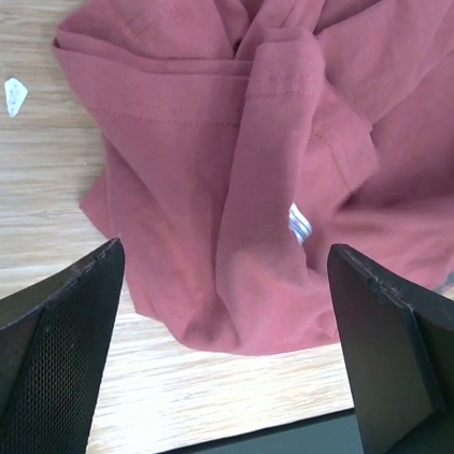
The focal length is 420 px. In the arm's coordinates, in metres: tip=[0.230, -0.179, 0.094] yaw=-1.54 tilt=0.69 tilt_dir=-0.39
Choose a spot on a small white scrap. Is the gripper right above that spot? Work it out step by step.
Small white scrap: at (16, 93)
Spot straight below the gripper: (193, 209)
Gap right in the image: about -0.073 m
Gap up in the image: about 0.053 m
Image right, in the arm's axes = (cos(yaw), sin(yaw)) = (cos(-1.54), sin(-1.54)) = (0.031, -1.000)
Image up, in the arm's axes = (-sin(yaw), cos(yaw)) = (1.000, 0.031)
Move = gap right * image right + gap up * image up = -0.073 * (0.031, -1.000) + 0.053 * (1.000, 0.031) = (0.051, 0.075) m
New position = tip + move = (0.230, -0.179) + (0.051, 0.075) = (0.281, -0.104) m
Length of the move = sqrt(0.051^2 + 0.075^2) = 0.091 m
Lined up (within 0.02 m)? 0.091 >= 0.02, so no
